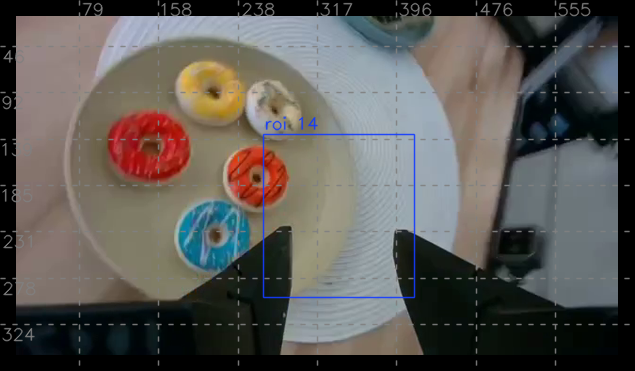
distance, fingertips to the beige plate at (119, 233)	14 centimeters
